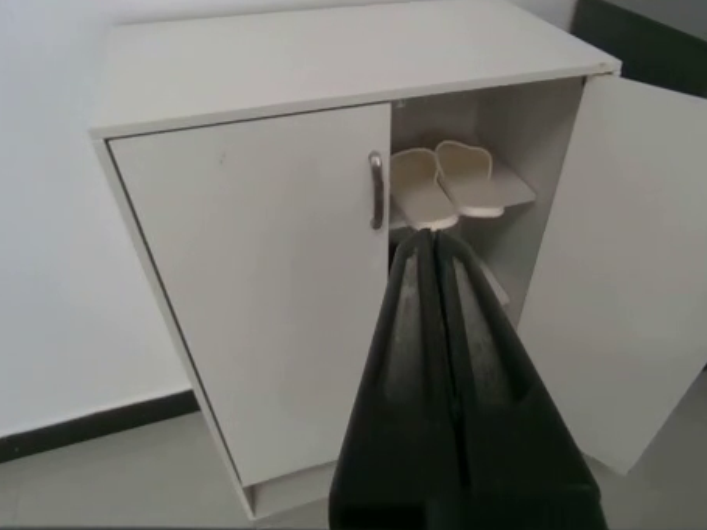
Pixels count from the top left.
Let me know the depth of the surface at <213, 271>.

Close to 53.7 centimetres.

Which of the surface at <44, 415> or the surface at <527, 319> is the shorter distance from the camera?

Going with the surface at <527, 319>.

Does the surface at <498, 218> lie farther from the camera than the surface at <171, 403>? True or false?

false

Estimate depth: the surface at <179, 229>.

About 49.3 centimetres from the camera.

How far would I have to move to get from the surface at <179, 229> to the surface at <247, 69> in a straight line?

It comes to 17.1 centimetres.

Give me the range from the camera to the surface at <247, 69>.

Maybe 51.2 centimetres.

